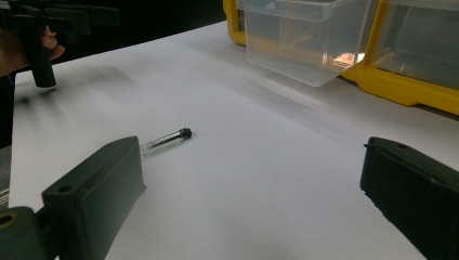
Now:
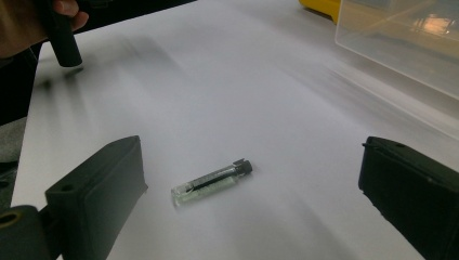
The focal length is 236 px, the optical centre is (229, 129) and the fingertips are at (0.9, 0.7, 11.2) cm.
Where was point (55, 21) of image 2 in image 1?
[37, 51]
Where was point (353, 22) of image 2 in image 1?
[258, 47]
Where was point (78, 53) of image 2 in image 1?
[53, 77]
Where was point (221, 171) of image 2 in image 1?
[171, 135]
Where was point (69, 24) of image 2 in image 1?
[48, 54]
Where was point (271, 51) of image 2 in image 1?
[208, 71]
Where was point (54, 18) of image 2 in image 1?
[37, 50]
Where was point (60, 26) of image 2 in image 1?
[40, 55]
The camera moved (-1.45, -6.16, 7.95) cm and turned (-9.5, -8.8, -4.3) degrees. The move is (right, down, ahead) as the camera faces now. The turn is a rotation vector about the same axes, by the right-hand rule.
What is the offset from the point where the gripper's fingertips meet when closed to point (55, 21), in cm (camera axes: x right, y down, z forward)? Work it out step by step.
Match in image 1: (37, 51)
Lens distortion: small
Corrected for the turn = (37, 51) rotated by (9.5, 8.8, 4.3) degrees = (87, 3)
Disparity in x = 87 - 55 = 32 px
Pixels from centre = 87 - 229 = -142 px
Depth = (focal length * move right - pixels from centre * move ahead) / disparity = (236 * (-1.45) - (-142) * 7.95) / 32 = (-342.2 - (-1128.9)) / 32 = 786.7 / 32 = 24.6 cm
Right of the camera: about -18.3 cm
Down from the camera: about -11.4 cm
From the fingertips = (right, down, depth) - fingertips = (-18.3, -11.4, 24.6) - (0.9, 0.7, 11.2) = (-19.2, -12.1, 13.4) cm
Is that point where the fingertips would close? no
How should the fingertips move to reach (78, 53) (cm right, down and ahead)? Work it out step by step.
Match in image 1: (53, 77)
Lens distortion: small
Corrected for the turn = (53, 77) rotated by (9.5, 8.8, 4.3) degrees = (102, 30)
Disparity in x = 102 - 78 = 24 px
Pixels from centre = 102 - 229 = -127 px
Depth = (focal length * move right - pixels from centre * move ahead) / disparity = (236 * (-1.45) - (-127) * 7.95) / 24 = (-342.2 - (-1009.65)) / 24 = 667.45 / 24 = 27.8 cm
Right of the camera: about -17.9 cm
Down from the camera: about -9.1 cm
From the fingertips = (right, down, depth) - fingertips = (-17.9, -9.1, 27.8) - (0.9, 0.7, 11.2) = (-18.8, -9.8, 16.6) cm
Is that point where the fingertips would close? no
